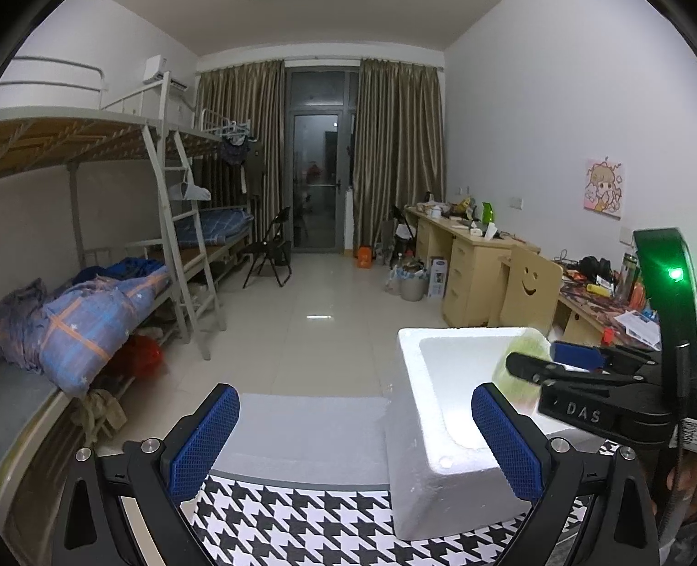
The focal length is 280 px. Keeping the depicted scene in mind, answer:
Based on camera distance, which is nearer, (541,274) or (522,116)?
(541,274)

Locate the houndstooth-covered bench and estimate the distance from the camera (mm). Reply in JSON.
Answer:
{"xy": [307, 525], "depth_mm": 208}

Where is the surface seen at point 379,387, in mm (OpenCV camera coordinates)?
(170, 569, 1463)

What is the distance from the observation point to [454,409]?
0.984 ft

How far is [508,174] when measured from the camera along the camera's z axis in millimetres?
1986

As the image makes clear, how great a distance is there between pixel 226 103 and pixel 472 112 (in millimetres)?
3005

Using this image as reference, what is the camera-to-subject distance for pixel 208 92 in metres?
2.825

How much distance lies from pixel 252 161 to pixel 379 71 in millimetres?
1986

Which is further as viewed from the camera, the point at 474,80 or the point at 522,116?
the point at 474,80

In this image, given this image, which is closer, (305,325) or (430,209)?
(305,325)

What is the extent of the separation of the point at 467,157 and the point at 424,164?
725 mm

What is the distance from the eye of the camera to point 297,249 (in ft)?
12.748

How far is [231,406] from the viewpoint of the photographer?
0.310 ft

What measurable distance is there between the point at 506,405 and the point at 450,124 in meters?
3.843

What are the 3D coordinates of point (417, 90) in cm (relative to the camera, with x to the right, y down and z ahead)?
(87.1, -254.5, 298.8)

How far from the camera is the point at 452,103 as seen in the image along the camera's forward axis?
2882 millimetres

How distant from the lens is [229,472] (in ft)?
0.847

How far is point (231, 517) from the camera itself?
0.202 meters
